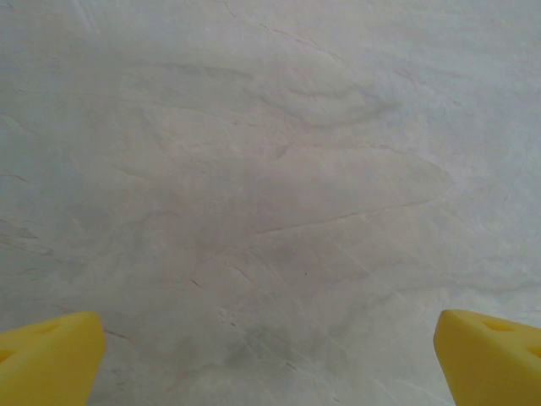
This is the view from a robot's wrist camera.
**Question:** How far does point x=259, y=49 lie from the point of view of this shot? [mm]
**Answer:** That's 231 millimetres.

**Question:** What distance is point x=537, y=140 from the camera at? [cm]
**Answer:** It's 20 centimetres away.

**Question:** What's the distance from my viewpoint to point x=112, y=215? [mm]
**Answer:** It's about 178 millimetres away.

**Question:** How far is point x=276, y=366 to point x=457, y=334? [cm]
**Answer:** About 9 centimetres.

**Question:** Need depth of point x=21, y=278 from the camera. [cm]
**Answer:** 16 centimetres or so.

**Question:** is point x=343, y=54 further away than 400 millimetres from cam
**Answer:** No

